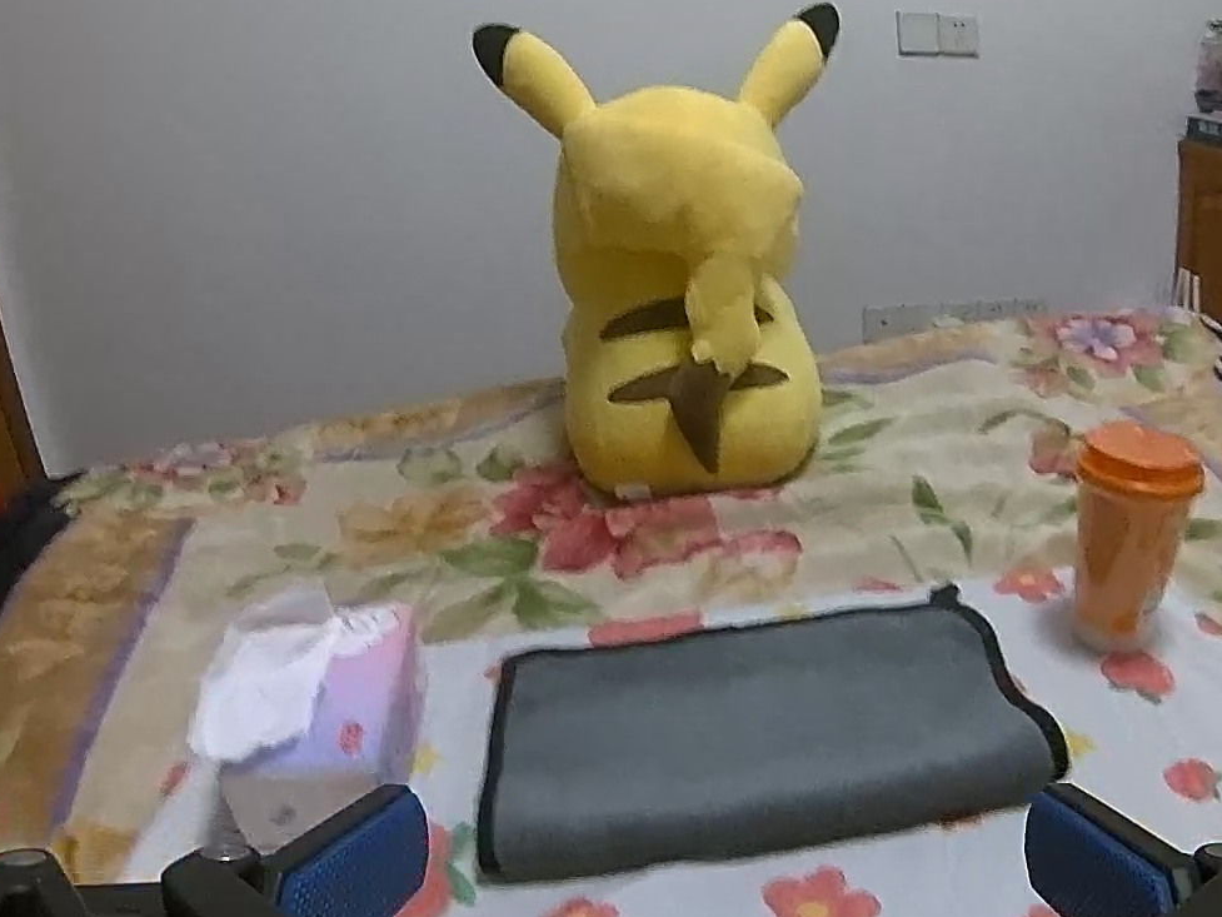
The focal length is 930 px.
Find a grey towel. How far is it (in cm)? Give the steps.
Location: (727, 742)
Endpoints: (485, 777), (1022, 696)
Size in pixels = sqrt((1022 - 485)^2 + (777 - 696)^2) = 543 px
Physical size ≈ 30.2 cm
Depth = focal length * physical size / size in pixels = 930 * 30.2 / 543 = 51.7 cm
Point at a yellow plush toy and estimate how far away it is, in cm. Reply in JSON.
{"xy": [693, 387], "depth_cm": 75.6}
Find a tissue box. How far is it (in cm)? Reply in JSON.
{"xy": [359, 742], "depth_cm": 44.1}
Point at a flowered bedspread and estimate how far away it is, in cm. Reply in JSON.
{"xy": [457, 511], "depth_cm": 84.8}
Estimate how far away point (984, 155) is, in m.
1.740
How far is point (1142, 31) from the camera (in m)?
1.624
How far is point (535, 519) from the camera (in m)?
0.819
